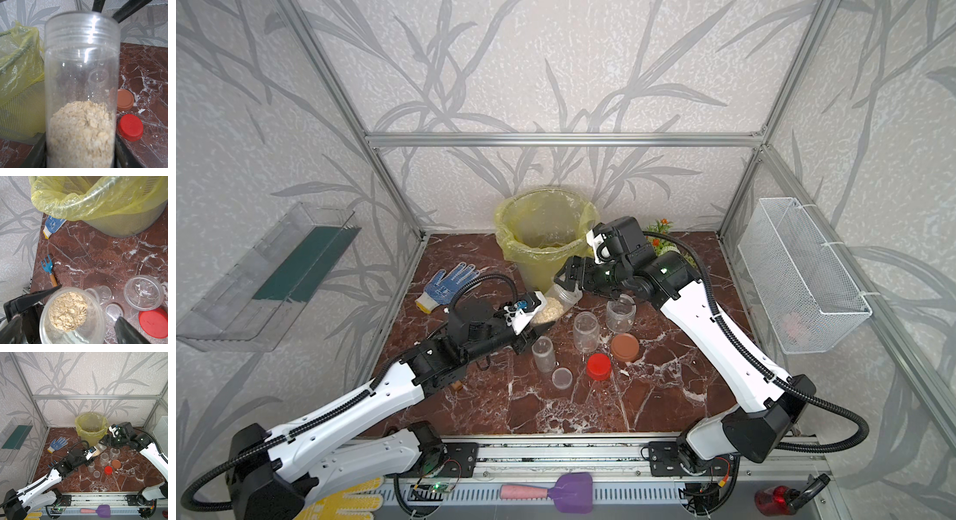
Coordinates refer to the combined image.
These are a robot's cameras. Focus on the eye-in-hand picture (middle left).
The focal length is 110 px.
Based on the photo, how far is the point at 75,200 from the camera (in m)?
0.143

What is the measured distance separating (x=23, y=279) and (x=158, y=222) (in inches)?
30.46

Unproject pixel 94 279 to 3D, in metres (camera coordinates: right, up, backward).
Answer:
(0.040, -0.072, -0.433)

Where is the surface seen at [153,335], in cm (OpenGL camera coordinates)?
(17.7, -18.3, -30.4)

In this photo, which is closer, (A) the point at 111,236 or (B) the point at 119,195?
(B) the point at 119,195

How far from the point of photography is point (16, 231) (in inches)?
24.00

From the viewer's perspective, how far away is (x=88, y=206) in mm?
146

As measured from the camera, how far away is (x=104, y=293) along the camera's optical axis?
405 mm

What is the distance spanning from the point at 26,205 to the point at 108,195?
2.251 ft

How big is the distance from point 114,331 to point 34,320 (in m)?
0.303

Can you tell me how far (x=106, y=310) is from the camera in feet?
1.305

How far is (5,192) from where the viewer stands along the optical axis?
1.728ft

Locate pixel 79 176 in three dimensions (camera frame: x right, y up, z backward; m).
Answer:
(-0.015, 0.228, -0.312)

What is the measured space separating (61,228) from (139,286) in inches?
17.54

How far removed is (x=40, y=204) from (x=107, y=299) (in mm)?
354

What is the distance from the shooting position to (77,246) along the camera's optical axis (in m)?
0.490

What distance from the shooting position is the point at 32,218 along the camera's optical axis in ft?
2.225

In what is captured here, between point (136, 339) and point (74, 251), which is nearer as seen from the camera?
point (136, 339)

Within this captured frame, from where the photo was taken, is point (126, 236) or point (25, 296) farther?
point (126, 236)

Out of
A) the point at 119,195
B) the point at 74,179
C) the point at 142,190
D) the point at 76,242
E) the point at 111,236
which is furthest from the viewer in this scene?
the point at 76,242

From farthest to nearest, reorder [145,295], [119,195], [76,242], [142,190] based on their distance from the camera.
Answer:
[76,242]
[145,295]
[142,190]
[119,195]

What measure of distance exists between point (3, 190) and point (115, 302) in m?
0.746

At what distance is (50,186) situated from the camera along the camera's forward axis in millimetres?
225
